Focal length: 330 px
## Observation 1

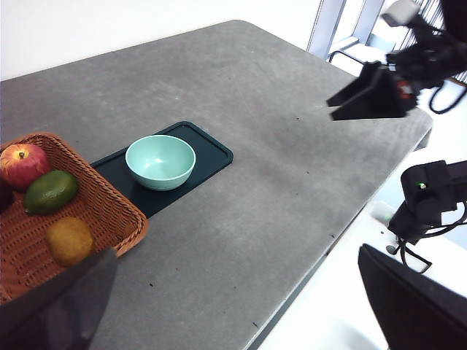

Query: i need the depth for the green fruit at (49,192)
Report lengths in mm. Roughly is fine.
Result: 496 millimetres
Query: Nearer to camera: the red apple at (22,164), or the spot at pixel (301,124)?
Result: the red apple at (22,164)
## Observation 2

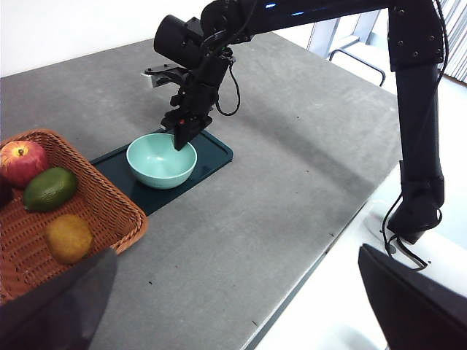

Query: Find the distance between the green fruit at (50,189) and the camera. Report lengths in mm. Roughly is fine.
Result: 496 millimetres
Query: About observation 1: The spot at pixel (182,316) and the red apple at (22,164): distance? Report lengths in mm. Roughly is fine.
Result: 329 millimetres
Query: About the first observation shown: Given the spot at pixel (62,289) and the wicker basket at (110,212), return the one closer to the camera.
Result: the spot at pixel (62,289)
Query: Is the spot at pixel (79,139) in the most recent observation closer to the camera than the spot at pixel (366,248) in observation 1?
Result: no
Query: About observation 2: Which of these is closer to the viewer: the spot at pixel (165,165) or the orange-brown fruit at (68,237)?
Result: the orange-brown fruit at (68,237)
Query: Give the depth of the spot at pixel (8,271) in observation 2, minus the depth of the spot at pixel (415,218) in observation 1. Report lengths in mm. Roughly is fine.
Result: -132 millimetres
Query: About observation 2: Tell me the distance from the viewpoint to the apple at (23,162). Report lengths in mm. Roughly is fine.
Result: 501 millimetres
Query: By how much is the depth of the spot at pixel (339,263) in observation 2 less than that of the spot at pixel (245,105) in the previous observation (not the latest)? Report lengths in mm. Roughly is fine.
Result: 297 millimetres
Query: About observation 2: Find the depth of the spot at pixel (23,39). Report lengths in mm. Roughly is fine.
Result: 753 millimetres
